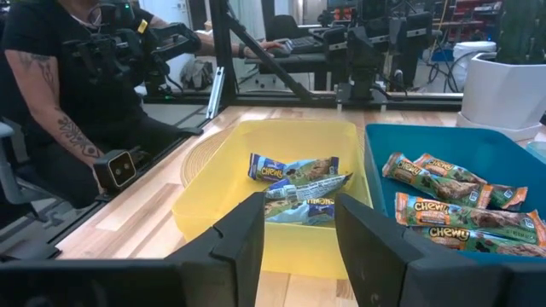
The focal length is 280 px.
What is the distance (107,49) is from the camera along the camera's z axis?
61.7 centimetres

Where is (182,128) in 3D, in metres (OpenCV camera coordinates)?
(-0.205, -0.061, 0.624)

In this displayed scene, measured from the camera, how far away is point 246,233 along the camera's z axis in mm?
70

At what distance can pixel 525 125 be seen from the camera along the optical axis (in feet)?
1.62

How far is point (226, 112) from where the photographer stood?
743mm

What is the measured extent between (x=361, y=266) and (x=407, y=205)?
25.0 centimetres

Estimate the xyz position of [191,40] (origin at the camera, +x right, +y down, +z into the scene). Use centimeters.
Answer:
(-28.2, -39.3, 93.9)

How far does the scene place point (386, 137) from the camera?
0.42 m

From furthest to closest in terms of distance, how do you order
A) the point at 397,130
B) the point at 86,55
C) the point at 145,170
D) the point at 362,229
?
the point at 86,55
the point at 145,170
the point at 397,130
the point at 362,229

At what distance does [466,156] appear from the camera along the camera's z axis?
1.357ft

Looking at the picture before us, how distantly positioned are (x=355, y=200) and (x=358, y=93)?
2.144ft

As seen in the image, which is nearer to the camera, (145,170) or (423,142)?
(423,142)

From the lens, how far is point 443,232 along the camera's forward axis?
272 millimetres

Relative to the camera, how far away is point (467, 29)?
347.6 cm

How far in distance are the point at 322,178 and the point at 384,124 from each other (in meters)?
0.14

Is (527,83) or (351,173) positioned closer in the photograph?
(351,173)

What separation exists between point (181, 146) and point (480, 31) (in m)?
4.32

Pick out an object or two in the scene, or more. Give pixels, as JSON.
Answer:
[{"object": "black shirt", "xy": [63, 85]}]
